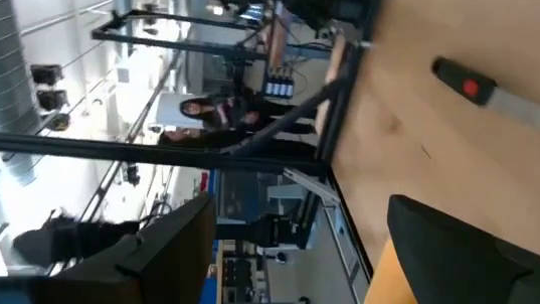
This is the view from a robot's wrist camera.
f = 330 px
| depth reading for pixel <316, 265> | 11.2 feet |
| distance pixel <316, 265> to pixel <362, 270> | 10.0 feet |
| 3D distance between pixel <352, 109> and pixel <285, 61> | 4.7 feet |
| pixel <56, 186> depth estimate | 10.5 feet |
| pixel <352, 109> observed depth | 2.2 feet |
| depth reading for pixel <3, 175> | 7.9 feet |
